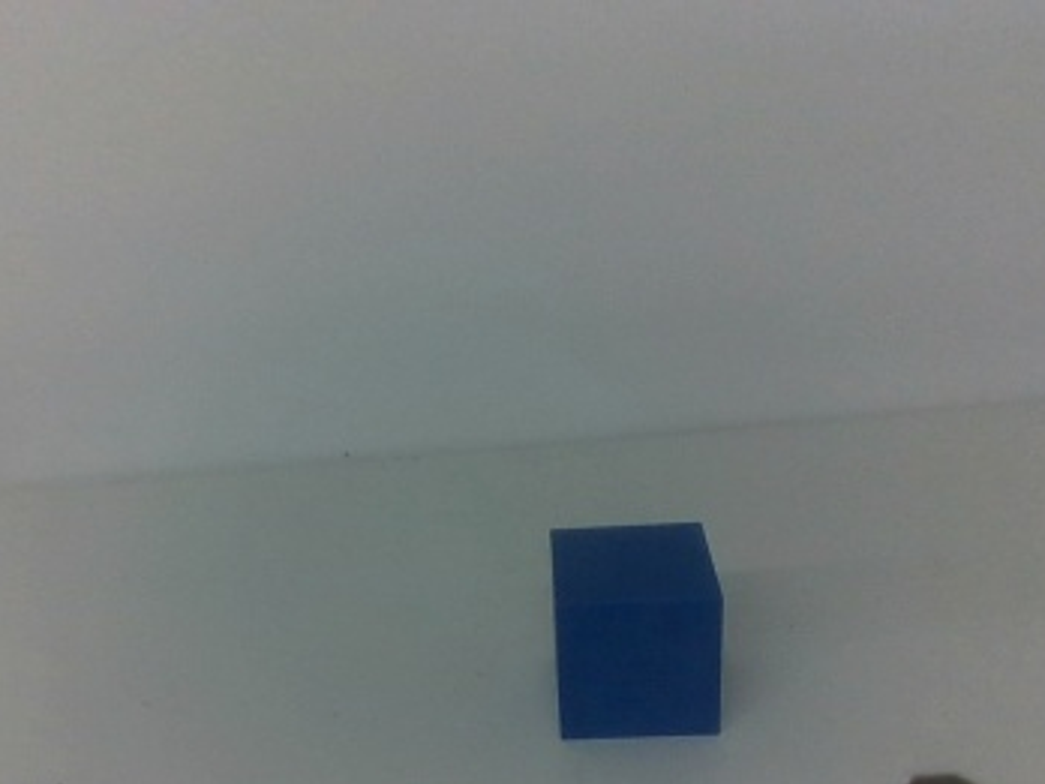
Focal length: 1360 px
- grip width for the blue cube seen at (641, 590): 1.9 inches
